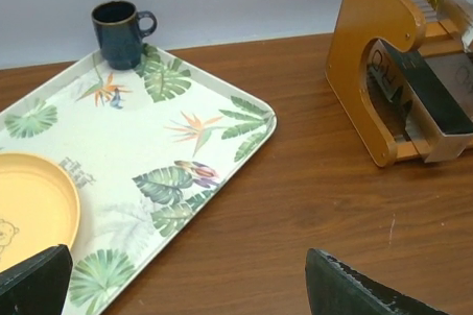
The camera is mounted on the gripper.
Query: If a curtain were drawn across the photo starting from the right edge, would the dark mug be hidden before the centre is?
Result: No
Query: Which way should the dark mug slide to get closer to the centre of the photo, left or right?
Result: Right
